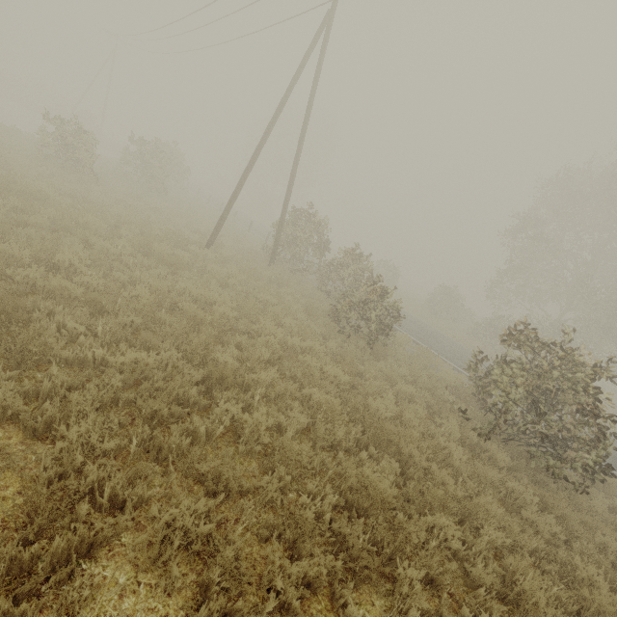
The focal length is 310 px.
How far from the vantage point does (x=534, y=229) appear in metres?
24.6

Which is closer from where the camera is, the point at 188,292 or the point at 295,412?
the point at 295,412

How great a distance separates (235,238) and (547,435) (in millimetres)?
15464

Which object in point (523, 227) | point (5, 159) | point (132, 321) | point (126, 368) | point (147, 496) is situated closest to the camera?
point (147, 496)

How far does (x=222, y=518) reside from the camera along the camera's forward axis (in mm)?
3471

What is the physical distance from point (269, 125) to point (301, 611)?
46.0 feet

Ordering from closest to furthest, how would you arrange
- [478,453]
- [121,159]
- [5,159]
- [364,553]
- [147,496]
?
[147,496] < [364,553] < [478,453] < [5,159] < [121,159]

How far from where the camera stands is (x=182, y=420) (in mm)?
4586

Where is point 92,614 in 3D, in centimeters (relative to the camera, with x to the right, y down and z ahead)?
(-170, 240, 242)

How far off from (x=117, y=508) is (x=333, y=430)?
3.31 meters

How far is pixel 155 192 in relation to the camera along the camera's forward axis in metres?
20.6

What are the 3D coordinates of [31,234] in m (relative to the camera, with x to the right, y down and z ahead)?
(-6.02, -1.60, 6.70)

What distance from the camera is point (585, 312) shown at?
21.5 m

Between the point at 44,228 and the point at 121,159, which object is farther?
the point at 121,159

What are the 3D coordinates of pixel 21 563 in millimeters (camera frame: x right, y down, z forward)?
(-2219, 1973, 2387)

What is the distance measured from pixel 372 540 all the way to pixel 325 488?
2.73 ft

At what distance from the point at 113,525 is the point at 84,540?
21 centimetres

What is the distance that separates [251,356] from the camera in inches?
263

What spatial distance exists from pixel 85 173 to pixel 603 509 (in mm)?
21756

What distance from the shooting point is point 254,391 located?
559 cm

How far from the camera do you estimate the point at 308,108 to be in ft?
42.6

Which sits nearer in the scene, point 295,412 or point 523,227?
point 295,412

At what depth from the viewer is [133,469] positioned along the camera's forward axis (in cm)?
321
